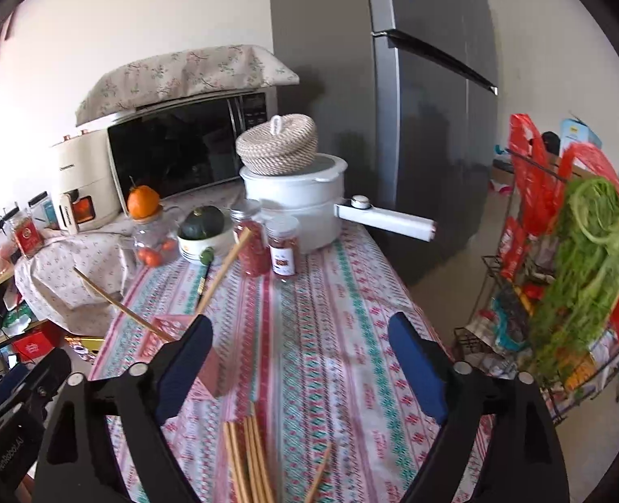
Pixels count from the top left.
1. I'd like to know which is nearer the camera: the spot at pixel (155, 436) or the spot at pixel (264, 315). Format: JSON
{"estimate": "spot at pixel (155, 436)"}
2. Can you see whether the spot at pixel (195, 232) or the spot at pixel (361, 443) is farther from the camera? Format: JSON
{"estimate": "spot at pixel (195, 232)"}
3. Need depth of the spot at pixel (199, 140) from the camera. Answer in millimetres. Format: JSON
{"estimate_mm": 575}
